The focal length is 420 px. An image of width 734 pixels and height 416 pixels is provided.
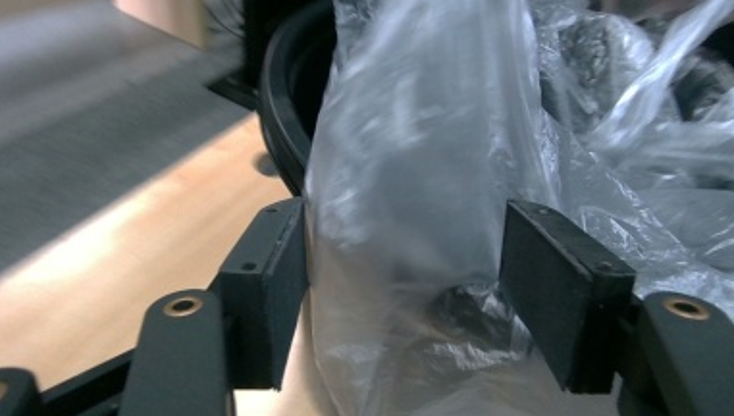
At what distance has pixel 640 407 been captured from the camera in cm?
6.6

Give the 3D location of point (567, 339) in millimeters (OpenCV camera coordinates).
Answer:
(37, 24, 77)

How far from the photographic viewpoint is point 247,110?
65.10 inches

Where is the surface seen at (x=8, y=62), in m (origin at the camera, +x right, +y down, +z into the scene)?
(-1.421, -0.578, 1.646)

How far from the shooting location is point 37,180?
127.0 cm

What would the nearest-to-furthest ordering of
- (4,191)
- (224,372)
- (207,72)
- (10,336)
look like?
1. (224,372)
2. (10,336)
3. (4,191)
4. (207,72)

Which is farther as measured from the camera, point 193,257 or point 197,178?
point 197,178

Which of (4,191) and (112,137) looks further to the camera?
(112,137)

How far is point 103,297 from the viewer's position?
14.62 inches

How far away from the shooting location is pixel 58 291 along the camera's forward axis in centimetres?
36.8

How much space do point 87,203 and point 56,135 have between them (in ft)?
1.204

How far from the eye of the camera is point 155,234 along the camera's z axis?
425mm

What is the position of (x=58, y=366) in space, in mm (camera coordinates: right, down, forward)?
(-243, 125, 327)

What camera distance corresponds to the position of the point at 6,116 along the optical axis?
56.67 inches

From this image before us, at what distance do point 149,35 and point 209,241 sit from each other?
6.346ft

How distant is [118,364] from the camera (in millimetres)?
67

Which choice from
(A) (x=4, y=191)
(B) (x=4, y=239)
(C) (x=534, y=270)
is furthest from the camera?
(A) (x=4, y=191)

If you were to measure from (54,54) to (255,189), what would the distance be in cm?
181.8

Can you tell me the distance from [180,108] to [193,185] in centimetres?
128.9

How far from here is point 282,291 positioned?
83 millimetres

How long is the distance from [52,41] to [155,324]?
2.303 meters

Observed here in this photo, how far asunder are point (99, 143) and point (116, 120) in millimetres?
135

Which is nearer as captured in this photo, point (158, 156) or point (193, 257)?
point (193, 257)
